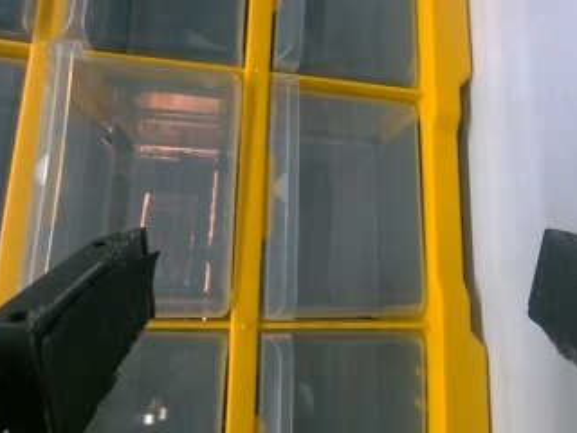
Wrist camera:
Operator: Depth of the spot at pixel [35, 399] from the viewer? A rough figure will do.
Robot: About 0.06m
Operator: What distance separates the spot at pixel [282, 300] from the camera? A rough figure will do.
Robot: About 0.17m
Operator: Estimate how far from the lens the spot at pixel [0, 260] is. A rough figure will do.
Robot: About 0.16m
Operator: Guess how far the spot at pixel [222, 358] is from the lens. A rough figure will do.
Robot: About 0.17m
Operator: Please compute the straight-line distance between the spot at pixel [242, 323] and the spot at pixel [282, 300]. A rough figure will do.
Robot: About 0.02m
Operator: Work out how far the spot at pixel [475, 235] is from the camera's viewpoint. A rough figure will do.
Robot: About 0.20m
Operator: Please compute the straight-line distance between the spot at pixel [184, 239] and the spot at pixel [0, 260]. A rough figure will do.
Robot: About 0.07m
Operator: Along the viewing direction, how far away is the spot at pixel [242, 323]? A rough figure will do.
Robot: About 0.17m
